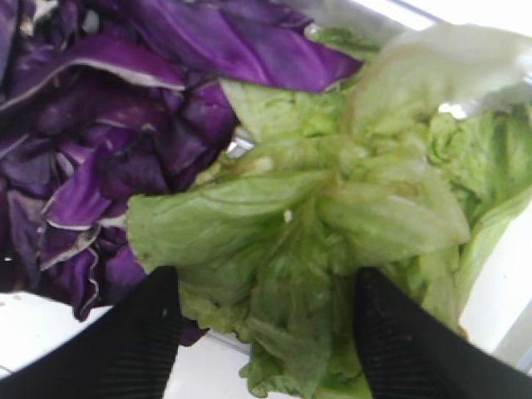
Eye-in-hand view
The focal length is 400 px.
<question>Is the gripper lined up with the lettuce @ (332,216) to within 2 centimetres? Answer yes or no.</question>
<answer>No</answer>
